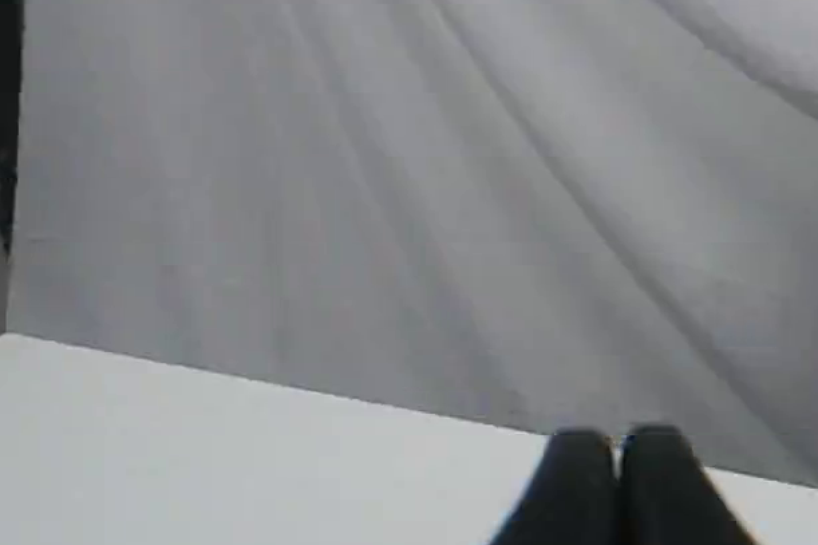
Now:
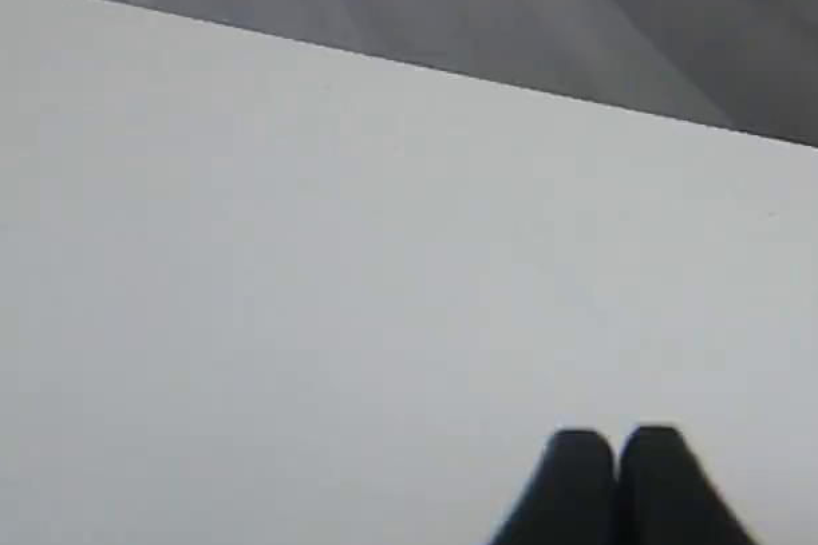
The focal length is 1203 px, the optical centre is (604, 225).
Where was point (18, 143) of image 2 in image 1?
[155, 524]
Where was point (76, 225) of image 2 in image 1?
out of view
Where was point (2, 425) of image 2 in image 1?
out of view
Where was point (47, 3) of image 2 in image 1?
[187, 378]
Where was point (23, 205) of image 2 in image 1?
out of view
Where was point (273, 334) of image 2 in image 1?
out of view
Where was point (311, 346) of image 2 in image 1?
out of view
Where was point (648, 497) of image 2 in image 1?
on the gripper
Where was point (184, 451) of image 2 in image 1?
out of view
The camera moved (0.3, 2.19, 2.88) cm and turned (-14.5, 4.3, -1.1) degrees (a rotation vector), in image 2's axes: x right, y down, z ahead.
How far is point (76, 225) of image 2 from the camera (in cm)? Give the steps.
Match in image 1: out of view, so can't triangulate
Estimated depth ~ 40.8 cm
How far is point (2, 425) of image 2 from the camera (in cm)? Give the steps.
Match in image 1: out of view, so can't triangulate
Estimated depth ~ 32.2 cm
